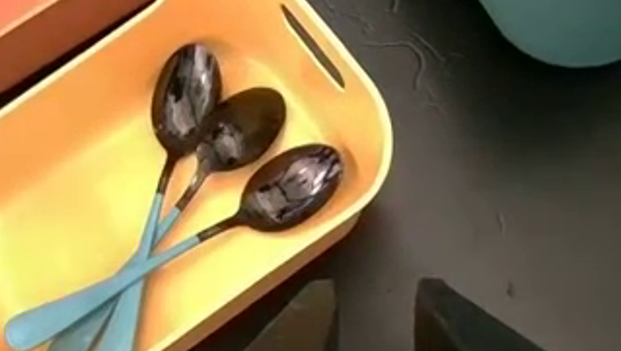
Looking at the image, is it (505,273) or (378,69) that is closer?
(505,273)

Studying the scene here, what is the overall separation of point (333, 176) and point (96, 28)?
0.152 metres

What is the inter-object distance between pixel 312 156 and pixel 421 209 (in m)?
0.058

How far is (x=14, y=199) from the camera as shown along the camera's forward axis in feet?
1.037

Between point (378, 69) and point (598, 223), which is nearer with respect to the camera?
point (598, 223)

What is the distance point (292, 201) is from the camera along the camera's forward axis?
290mm

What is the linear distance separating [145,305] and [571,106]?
22.6 centimetres

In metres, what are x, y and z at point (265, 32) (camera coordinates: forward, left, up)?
(0.303, 0.021, 0.067)

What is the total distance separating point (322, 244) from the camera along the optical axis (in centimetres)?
24.3

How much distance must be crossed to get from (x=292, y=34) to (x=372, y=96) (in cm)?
6.3

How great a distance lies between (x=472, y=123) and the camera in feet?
1.021

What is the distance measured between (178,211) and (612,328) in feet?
0.674

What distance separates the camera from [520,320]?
0.279m

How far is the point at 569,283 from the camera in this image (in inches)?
11.09

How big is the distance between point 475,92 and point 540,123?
34mm

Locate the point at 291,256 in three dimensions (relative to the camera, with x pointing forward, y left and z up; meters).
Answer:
(0.219, 0.007, -0.028)

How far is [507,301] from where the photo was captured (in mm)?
283

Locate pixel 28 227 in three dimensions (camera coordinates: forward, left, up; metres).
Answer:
(0.316, 0.142, -0.026)

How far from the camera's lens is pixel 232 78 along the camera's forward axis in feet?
1.077

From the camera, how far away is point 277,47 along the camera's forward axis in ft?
0.995
